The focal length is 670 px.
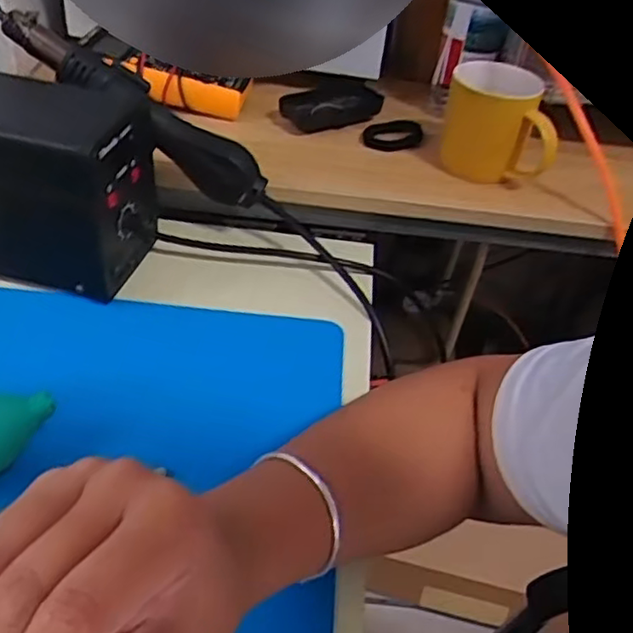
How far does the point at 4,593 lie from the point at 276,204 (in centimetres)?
45.3

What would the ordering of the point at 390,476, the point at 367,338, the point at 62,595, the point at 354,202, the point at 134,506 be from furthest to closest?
the point at 354,202
the point at 367,338
the point at 390,476
the point at 134,506
the point at 62,595

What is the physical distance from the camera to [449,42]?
2.330 feet

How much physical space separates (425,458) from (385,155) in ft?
1.255

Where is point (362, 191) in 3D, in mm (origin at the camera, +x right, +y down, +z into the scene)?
(42, -116, 622)

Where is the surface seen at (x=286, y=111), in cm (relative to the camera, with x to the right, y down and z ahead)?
(-3.1, -21.2, 69.4)

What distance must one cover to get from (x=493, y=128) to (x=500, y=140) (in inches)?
0.56

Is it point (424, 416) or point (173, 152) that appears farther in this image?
point (173, 152)

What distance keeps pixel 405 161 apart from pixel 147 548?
51.5cm

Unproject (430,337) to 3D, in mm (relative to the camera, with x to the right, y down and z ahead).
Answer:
(217, 40, 1283)

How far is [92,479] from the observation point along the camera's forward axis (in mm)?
225

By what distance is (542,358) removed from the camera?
0.396 metres

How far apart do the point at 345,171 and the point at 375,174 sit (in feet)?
0.099

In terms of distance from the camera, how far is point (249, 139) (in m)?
0.698

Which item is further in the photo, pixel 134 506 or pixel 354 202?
pixel 354 202

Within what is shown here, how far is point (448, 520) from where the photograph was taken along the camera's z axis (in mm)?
394

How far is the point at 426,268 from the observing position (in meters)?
1.153

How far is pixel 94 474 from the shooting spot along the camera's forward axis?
0.746 ft

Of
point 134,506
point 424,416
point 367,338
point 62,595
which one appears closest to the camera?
point 62,595

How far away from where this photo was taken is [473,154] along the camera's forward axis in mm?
633

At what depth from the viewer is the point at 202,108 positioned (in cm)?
69.4

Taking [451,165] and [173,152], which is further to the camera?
[451,165]

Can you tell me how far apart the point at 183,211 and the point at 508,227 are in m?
0.303
